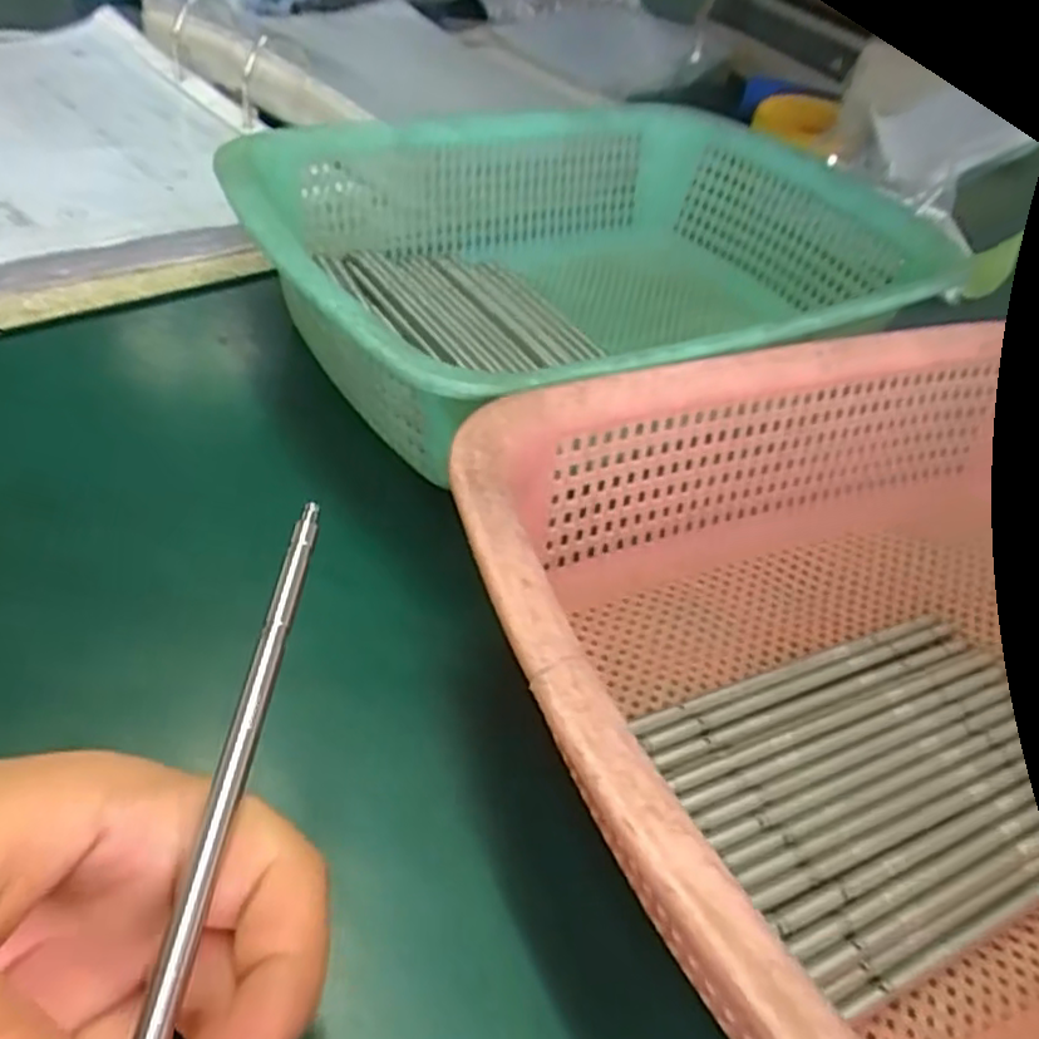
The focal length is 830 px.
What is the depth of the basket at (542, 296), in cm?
38.6
